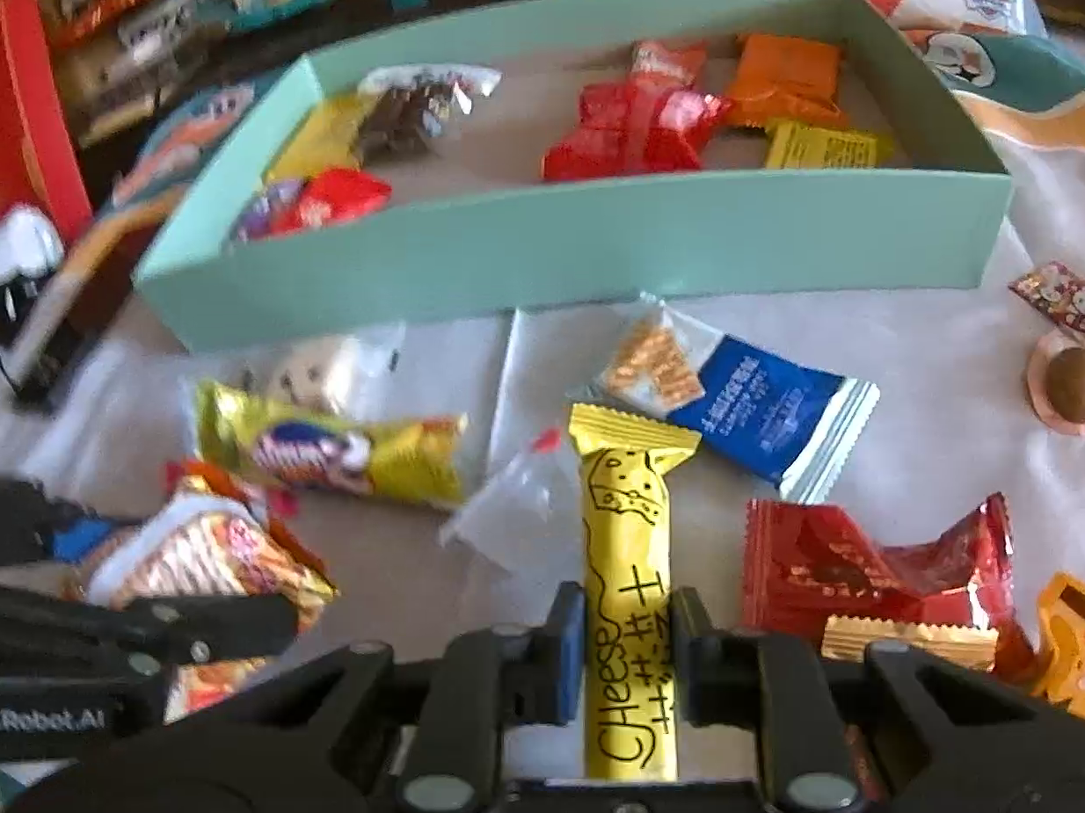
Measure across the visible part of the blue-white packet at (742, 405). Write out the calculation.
Real size ≈ 9.1 cm
Edge pixels: (612, 352), (850, 450)
Size in pixels = sqrt((850 - 612)^2 + (450 - 352)^2) = 257 px
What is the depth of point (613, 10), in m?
0.360
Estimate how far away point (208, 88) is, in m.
0.526
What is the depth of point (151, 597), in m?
0.129
